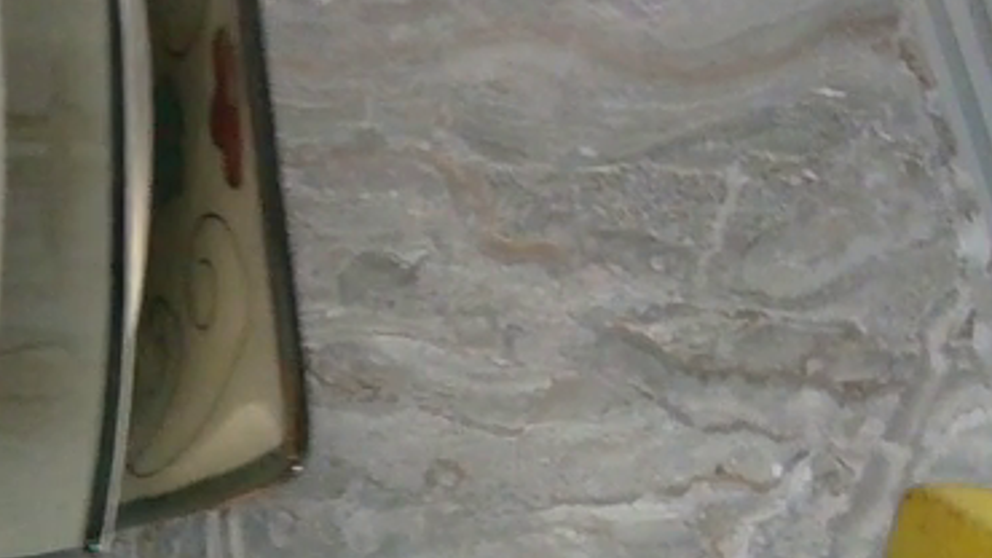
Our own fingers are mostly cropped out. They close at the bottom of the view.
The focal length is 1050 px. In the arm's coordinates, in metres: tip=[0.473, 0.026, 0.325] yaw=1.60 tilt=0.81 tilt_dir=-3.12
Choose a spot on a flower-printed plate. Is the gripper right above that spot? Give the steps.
Flower-printed plate: at (207, 119)
Spot straight below the gripper: (373, 553)
Gap right in the picture ~ -0.038 m
Gap up in the picture ~ 0.097 m
Picture right, in the arm's axes = (cos(yaw), sin(yaw)) = (cos(1.60), sin(1.60)) = (-0.029, 1.000)
Picture up, in the arm's axes = (-sin(yaw), cos(yaw)) = (-1.000, -0.029)
Move = gap right * picture right + gap up * picture up = -0.038 * (-0.029, 1.000) + 0.097 * (-1.000, -0.029) = (-0.096, -0.041) m
Target = tip + move = (0.473, 0.026) + (-0.096, -0.041) = (0.377, -0.015) m
Distance to move = sqrt((-0.096)**2 + (-0.041)**2) = 0.104 m
Lined up (within 0.02 m)? 0.104 >= 0.02, so no
